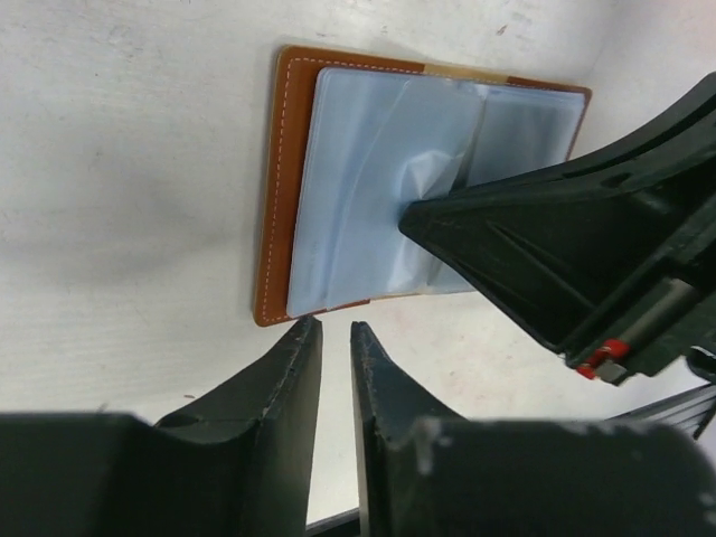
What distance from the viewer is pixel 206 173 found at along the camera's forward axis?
15.9 centimetres

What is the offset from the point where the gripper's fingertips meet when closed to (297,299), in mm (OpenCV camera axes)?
(-18, -6, 52)

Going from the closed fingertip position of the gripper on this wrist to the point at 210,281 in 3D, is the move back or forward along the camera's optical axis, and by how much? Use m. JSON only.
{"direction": "forward", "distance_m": 0.030}

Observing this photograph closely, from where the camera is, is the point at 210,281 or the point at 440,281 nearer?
the point at 210,281

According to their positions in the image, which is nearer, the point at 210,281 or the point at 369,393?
the point at 369,393

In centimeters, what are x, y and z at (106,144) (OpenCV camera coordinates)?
(-7.3, -3.6, 14.0)

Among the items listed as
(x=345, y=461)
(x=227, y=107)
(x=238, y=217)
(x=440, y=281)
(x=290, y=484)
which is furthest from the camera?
(x=345, y=461)

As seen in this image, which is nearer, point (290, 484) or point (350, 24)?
point (290, 484)

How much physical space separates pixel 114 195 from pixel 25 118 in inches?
1.20

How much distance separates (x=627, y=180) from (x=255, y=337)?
149 millimetres

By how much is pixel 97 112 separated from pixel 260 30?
0.053 metres

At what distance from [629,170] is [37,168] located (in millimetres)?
179

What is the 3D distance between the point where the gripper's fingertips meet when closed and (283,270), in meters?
0.051

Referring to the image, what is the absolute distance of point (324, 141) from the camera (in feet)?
0.565

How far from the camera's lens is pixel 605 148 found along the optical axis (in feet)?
0.598

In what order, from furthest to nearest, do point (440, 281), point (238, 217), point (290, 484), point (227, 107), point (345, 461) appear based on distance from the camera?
point (345, 461) > point (440, 281) > point (238, 217) > point (227, 107) > point (290, 484)

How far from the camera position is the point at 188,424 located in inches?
2.75

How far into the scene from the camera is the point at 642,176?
0.149m

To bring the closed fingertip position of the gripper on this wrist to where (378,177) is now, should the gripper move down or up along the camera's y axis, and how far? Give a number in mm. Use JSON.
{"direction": "up", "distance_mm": 54}

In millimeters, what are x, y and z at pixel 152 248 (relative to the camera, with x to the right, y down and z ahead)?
(-69, -7, 162)

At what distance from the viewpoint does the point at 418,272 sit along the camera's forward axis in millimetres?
231

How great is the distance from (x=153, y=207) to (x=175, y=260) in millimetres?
21

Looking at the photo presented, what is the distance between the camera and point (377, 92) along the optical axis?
0.174m

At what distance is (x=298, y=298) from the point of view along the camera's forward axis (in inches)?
7.90

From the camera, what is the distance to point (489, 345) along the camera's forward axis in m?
0.303

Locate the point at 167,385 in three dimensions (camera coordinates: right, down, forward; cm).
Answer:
(-7.7, 4.7, 19.2)

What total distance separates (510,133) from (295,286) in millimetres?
115
